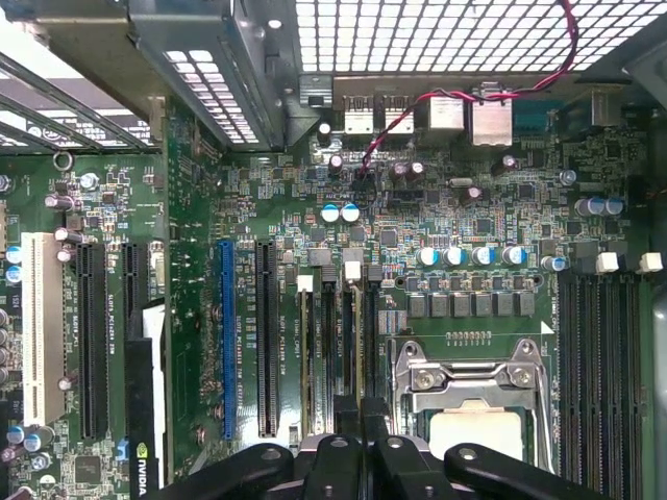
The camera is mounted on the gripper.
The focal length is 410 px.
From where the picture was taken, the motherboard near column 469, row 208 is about 7.8 inches away.
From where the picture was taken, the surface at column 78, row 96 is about 5.2 inches away.
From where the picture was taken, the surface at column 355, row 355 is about 7.6 inches away.
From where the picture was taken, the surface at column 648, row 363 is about 7.8 inches away.
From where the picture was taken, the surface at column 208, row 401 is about 6.4 inches away.
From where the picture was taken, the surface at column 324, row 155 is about 7.7 inches away.
